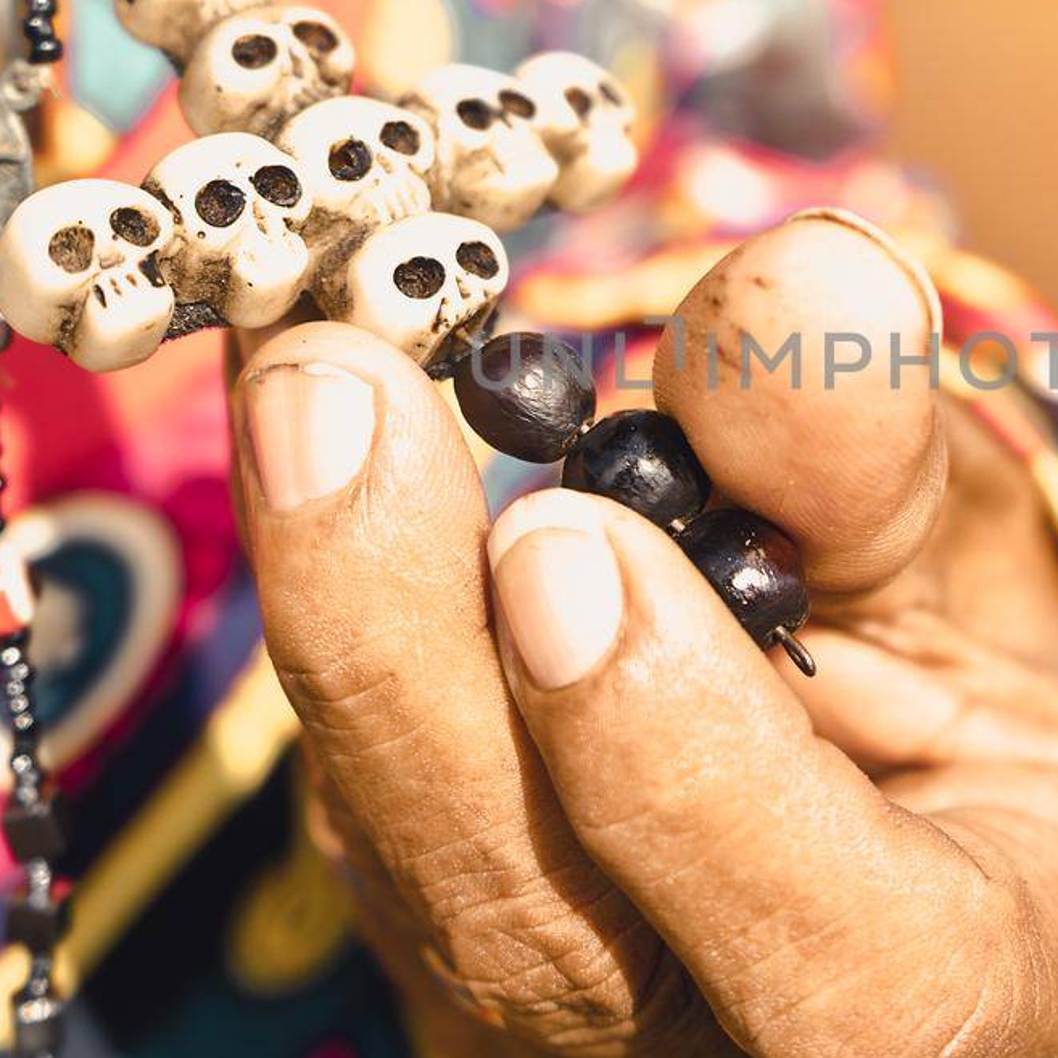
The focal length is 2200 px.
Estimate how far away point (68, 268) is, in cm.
19.6
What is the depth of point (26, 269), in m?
0.194
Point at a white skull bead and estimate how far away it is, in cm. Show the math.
Pixel: (87, 271)
Edges: (24, 198), (153, 350)
Size in the image = sqrt((153 - 24)**2 + (350 - 198)**2) = 199 px
Real size ~ 1.8 cm
Depth = focal length * real size / size in the image = 2200 * 1.8 / 199 = 19.9 cm
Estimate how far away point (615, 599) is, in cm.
19.7
